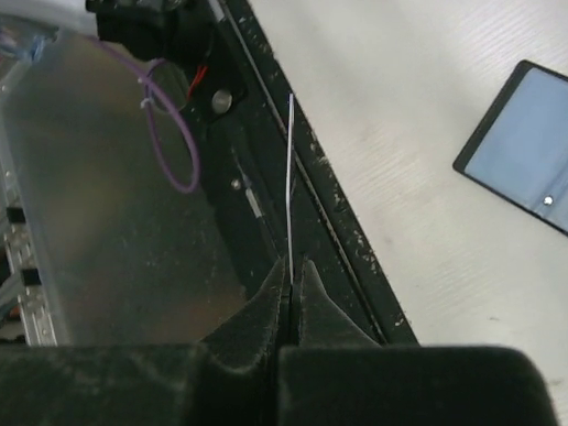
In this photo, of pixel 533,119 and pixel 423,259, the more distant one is pixel 423,259.
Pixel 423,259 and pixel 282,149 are one hundred ninety-one millimetres apart.
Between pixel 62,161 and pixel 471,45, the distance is six hundred thirty millimetres.
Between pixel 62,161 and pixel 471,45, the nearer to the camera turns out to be pixel 471,45.
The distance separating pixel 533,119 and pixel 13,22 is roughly seven hundred seventy-eight millimetres.
